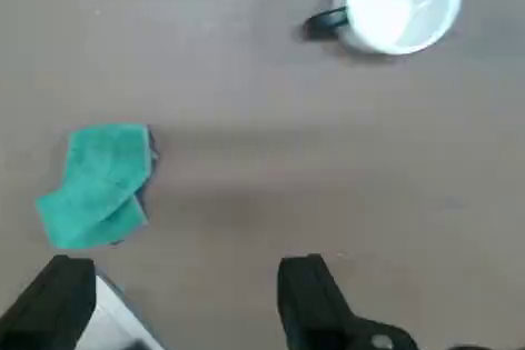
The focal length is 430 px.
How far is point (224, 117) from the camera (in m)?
0.474
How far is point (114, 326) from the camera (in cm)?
50.8
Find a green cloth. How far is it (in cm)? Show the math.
Position in the image: (93, 210)
Endpoints: (87, 129), (104, 243)
Span in pixels = √((104 − 87)² + (243 − 129)²) = 115 px
Physical span ≈ 12.8 cm
Depth = focal length × physical span / span in pixels = 430 × 12.8 / 115 = 47.9 cm
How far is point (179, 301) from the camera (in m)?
0.507
